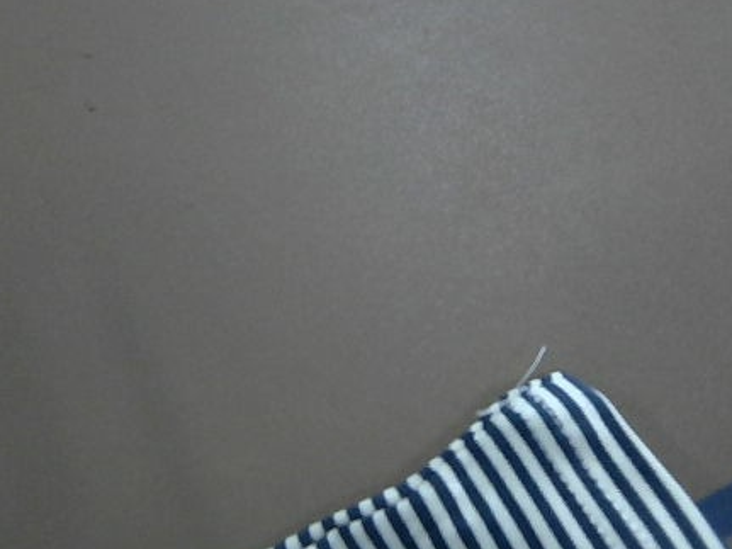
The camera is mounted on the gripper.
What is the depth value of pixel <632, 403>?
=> 19.8 centimeters
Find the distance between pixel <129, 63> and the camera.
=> 25.9 centimeters
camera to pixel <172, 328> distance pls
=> 22.3 centimeters
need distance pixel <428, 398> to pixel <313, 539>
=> 4.5 centimeters
